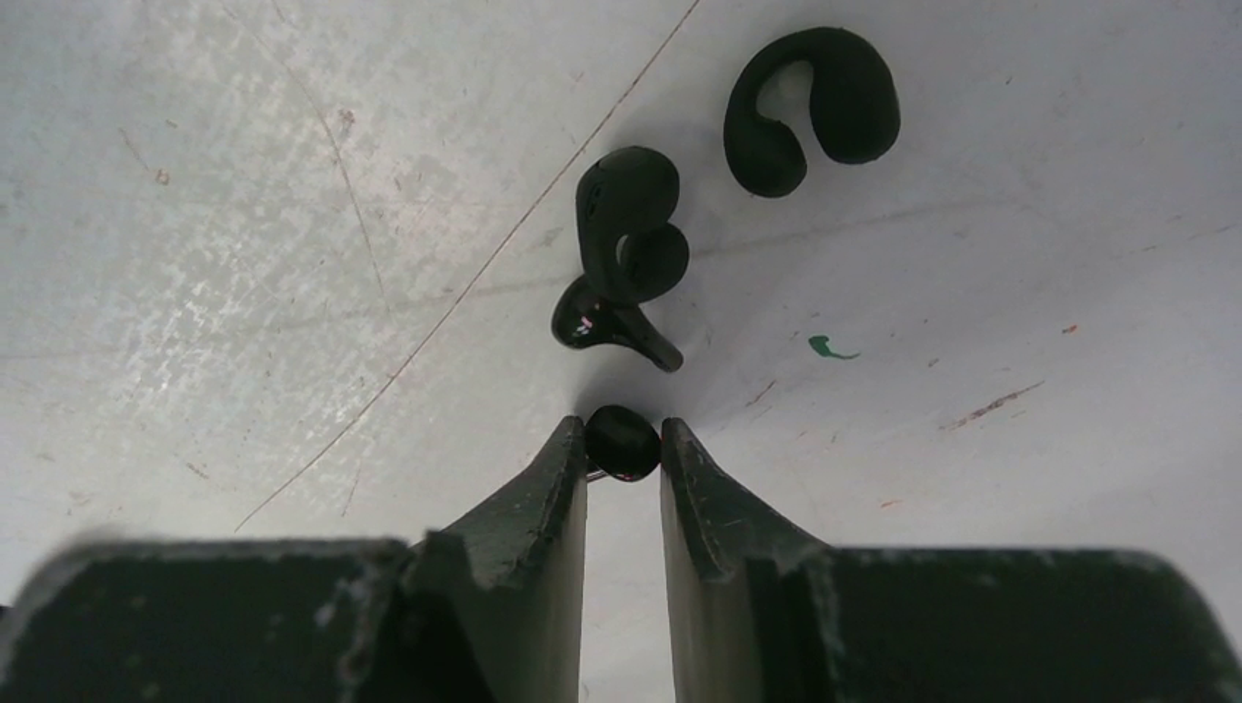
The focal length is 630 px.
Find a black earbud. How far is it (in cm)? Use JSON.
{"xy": [592, 321], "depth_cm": 11.9}
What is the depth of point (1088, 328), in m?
0.134
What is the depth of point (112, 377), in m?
0.141
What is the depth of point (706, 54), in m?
0.098
